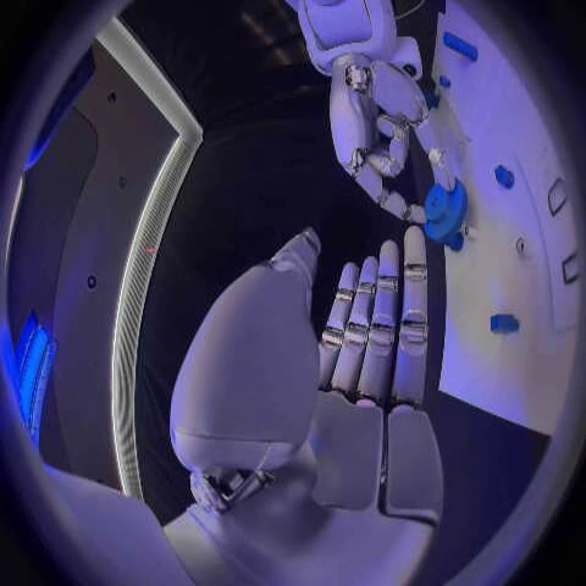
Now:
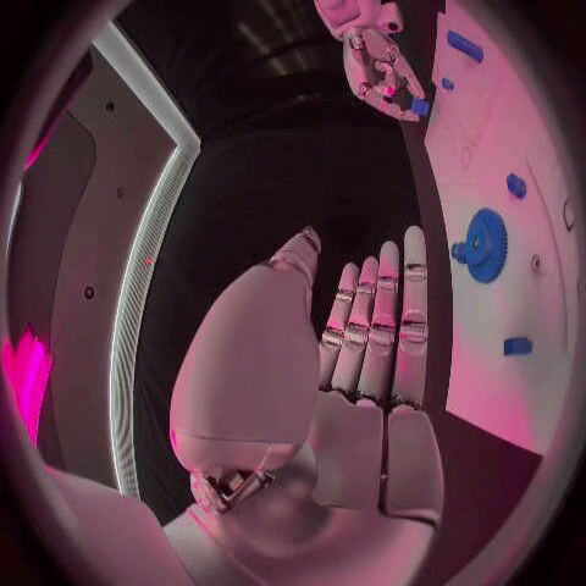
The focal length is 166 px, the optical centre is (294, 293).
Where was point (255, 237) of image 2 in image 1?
[258, 226]
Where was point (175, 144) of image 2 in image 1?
[176, 133]
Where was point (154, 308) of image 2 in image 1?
[156, 296]
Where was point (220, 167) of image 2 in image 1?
[222, 157]
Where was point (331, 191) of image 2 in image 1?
[333, 183]
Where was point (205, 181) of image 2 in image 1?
[208, 170]
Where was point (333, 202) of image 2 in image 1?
[336, 194]
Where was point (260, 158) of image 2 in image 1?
[263, 148]
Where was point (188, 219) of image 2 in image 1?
[190, 207]
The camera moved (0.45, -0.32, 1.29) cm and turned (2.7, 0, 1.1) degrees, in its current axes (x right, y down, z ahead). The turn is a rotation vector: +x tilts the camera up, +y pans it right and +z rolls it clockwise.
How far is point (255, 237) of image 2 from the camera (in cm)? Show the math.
Same point in image 1: (258, 226)
Lens distortion: too large to triangulate
Depth ≈ 60.2 cm
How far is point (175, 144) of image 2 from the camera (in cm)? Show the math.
Same point in image 1: (176, 133)
Lens distortion: too large to triangulate
Depth ≈ 98.4 cm
